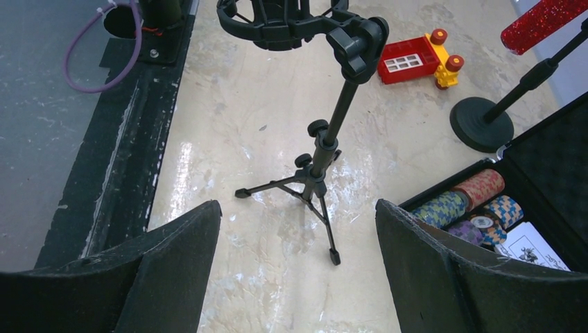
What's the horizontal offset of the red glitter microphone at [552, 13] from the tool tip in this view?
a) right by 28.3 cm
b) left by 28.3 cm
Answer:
a
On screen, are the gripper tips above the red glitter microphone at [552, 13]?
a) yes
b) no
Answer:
b
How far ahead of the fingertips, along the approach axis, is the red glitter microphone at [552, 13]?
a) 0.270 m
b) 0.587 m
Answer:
a
